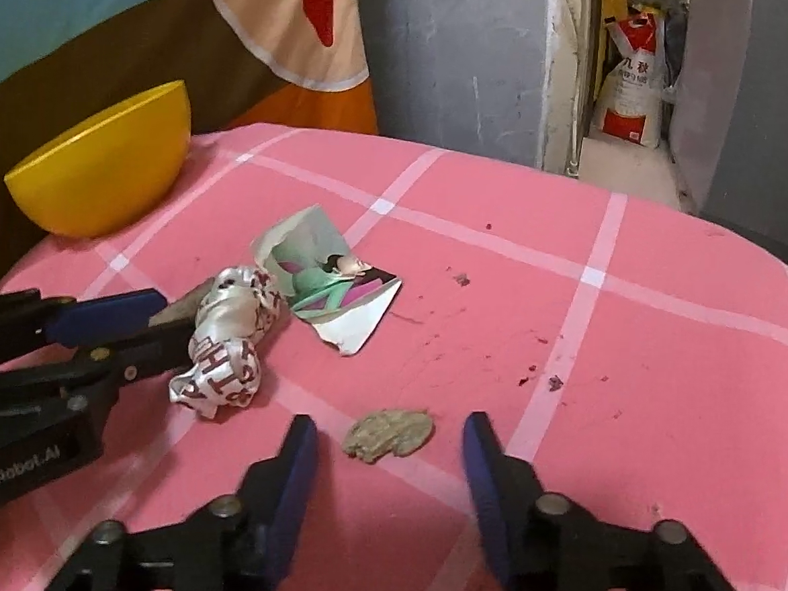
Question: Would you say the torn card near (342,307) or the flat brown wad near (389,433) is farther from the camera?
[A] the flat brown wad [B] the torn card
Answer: [B]

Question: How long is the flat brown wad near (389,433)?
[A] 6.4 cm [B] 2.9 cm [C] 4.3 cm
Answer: [B]

